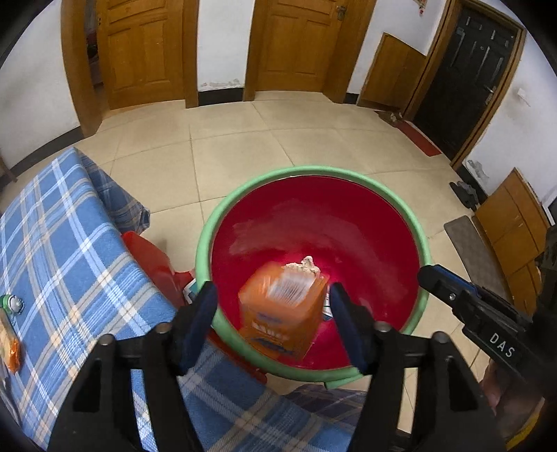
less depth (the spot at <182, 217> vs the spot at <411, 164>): The spot at <182, 217>.
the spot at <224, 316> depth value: 6.3 inches.
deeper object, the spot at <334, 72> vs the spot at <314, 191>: The spot at <334, 72>.
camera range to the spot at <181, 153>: 40.3 inches.
